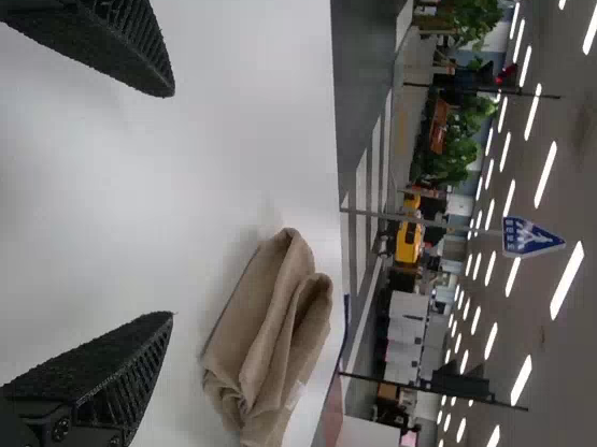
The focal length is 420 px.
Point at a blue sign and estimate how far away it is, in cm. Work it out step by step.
Position in the image: (529, 238)
Edges: (502, 236), (559, 236)
Size in the image = 559 - 502 = 57 px
Physical size ≈ 45.0 cm
Depth = focal length · physical size / size in the image = 420 · 45.0 / 57 = 331.6 cm
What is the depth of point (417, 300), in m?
8.69
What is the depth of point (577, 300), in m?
4.85
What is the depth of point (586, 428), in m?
4.14
